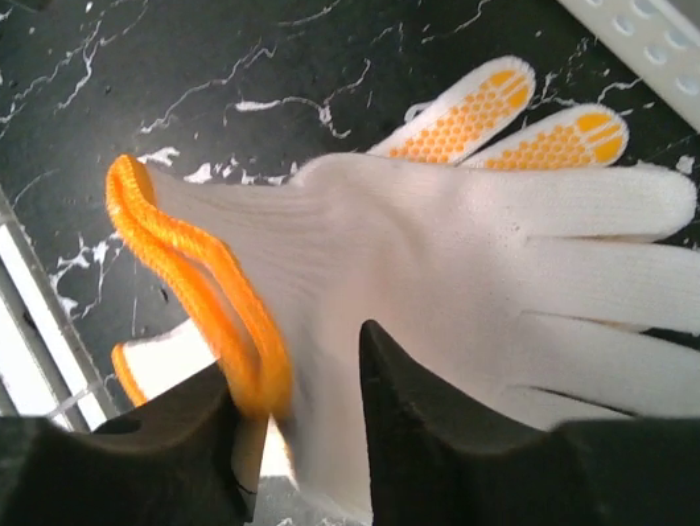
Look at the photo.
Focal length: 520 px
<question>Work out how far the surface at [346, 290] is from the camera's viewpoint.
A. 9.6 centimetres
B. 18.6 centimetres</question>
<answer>B</answer>
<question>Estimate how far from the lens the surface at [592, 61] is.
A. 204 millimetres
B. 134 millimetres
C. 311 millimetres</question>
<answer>A</answer>
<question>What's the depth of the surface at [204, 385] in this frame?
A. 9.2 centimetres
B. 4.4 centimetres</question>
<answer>A</answer>
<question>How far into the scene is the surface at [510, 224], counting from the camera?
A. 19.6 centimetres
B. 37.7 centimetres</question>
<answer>A</answer>
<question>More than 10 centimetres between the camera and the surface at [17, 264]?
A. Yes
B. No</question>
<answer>A</answer>
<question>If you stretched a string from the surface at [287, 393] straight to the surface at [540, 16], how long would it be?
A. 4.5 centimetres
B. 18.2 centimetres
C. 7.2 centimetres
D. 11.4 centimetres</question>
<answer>B</answer>
